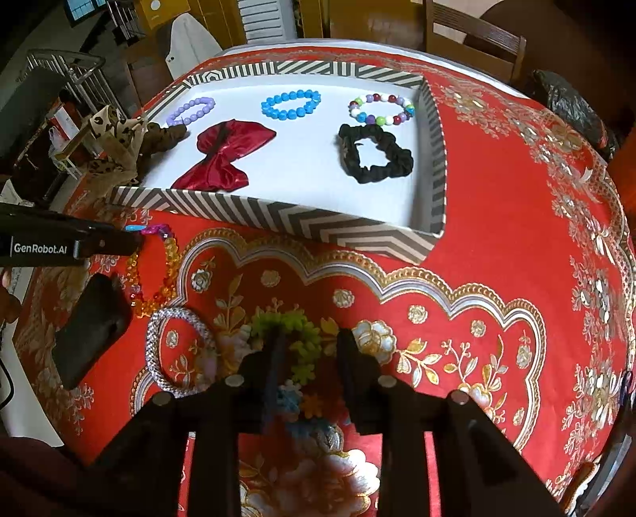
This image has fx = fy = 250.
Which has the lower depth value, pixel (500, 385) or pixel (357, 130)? Pixel (500, 385).
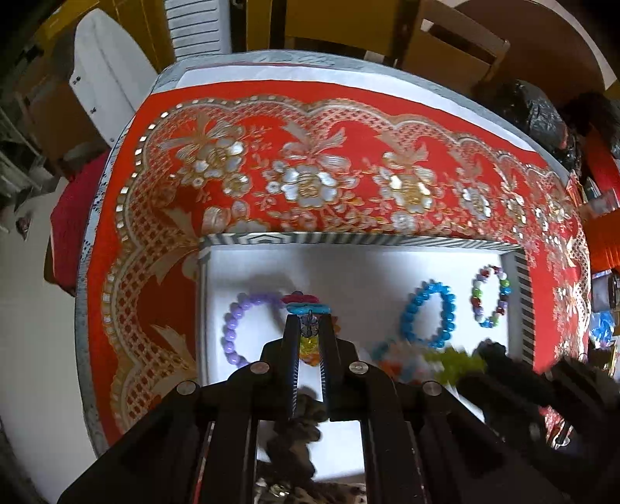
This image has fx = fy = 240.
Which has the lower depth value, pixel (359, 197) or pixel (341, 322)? Pixel (341, 322).
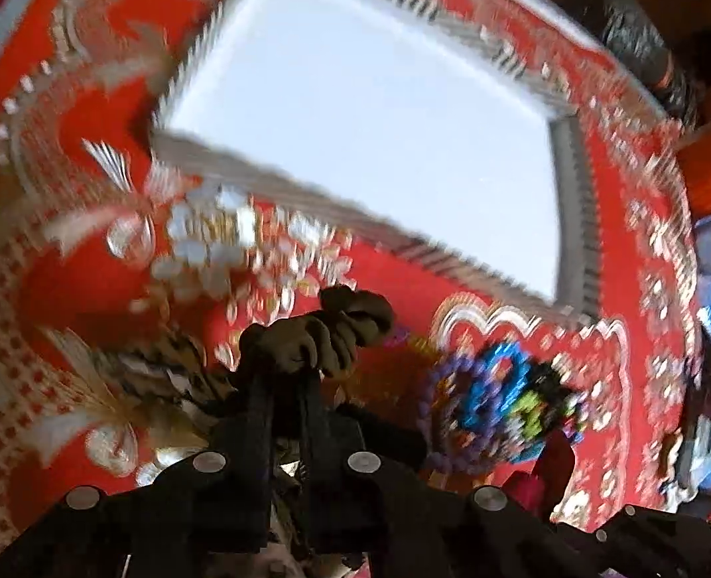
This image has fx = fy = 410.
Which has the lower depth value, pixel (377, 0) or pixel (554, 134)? Pixel (377, 0).
